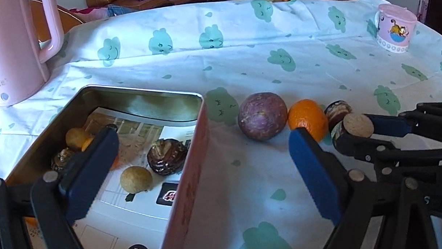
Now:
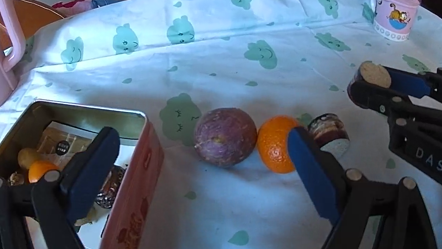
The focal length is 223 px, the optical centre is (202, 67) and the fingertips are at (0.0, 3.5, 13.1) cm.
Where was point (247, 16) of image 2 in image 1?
[269, 28]
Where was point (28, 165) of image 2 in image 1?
[80, 143]
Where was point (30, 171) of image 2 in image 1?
[82, 148]
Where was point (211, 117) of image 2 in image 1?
[255, 98]
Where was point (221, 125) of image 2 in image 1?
[263, 102]
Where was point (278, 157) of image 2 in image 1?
[306, 127]
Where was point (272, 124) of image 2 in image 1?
[300, 104]
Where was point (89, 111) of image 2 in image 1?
[145, 94]
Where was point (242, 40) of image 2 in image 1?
[265, 48]
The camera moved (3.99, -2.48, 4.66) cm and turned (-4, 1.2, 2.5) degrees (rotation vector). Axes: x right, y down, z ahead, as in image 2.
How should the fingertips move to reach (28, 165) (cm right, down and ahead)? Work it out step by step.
In image 1: (80, 143)
Lens distortion: too large to triangulate
Depth by eye ≈ 14.9 cm
Right of the camera ≈ -16.7 cm
Down from the camera ≈ 9.4 cm
From the fingertips = (right, down, depth) − fingertips = (-16.7, 9.4, 14.9) − (0.0, 3.5, 13.1) = (-16.7, 5.9, 1.8) cm
Is that point where the fingertips would close? no
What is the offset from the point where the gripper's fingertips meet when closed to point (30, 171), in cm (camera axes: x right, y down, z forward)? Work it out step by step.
In image 1: (82, 148)
Lens distortion: too large to triangulate
Depth by eye ≈ 13.6 cm
Right of the camera ≈ -15.2 cm
Down from the camera ≈ 9.2 cm
From the fingertips = (right, down, depth) − fingertips = (-15.2, 9.2, 13.6) − (0.0, 3.5, 13.1) = (-15.2, 5.7, 0.5) cm
Is that point where the fingertips would close? no
